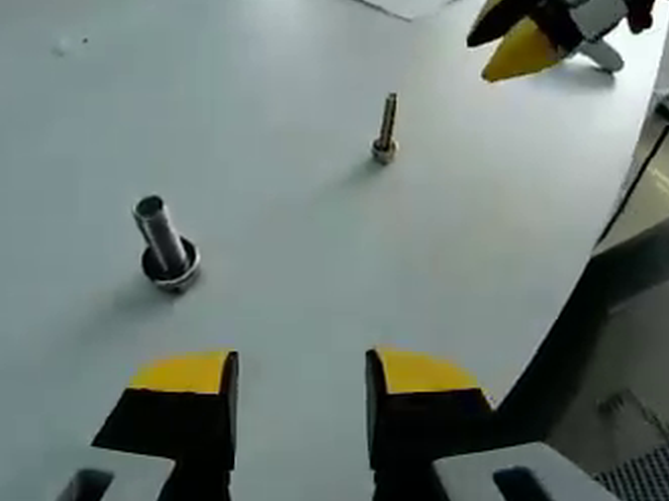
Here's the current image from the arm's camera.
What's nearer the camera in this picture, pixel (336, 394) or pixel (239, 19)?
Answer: Pixel (336, 394)
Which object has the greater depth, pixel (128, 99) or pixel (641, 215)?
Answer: Pixel (641, 215)
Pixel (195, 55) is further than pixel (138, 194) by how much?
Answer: 0.118 meters
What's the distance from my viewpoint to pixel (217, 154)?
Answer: 0.331 meters
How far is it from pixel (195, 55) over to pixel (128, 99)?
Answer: 0.099 meters
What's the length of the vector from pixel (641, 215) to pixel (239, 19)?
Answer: 1.641 meters
